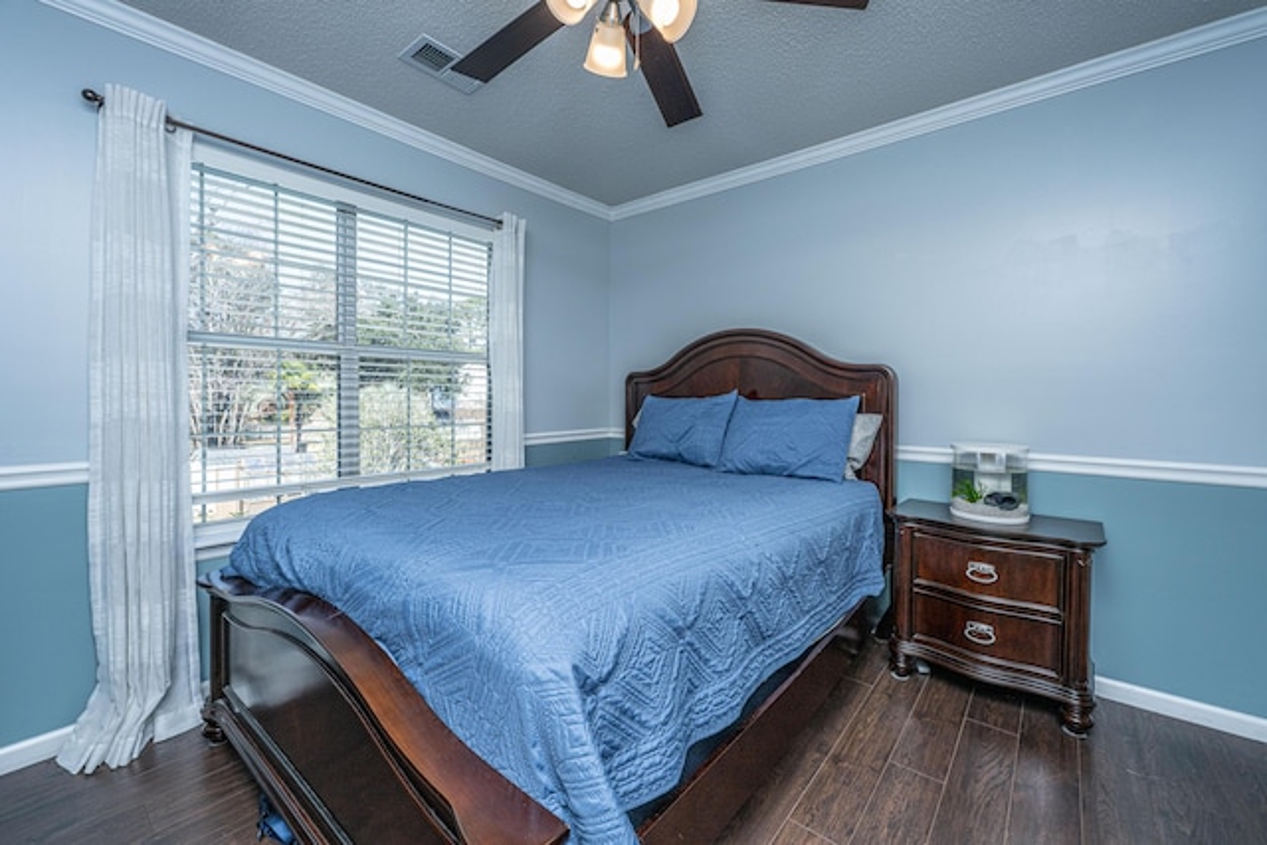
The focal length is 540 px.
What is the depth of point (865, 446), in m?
2.682
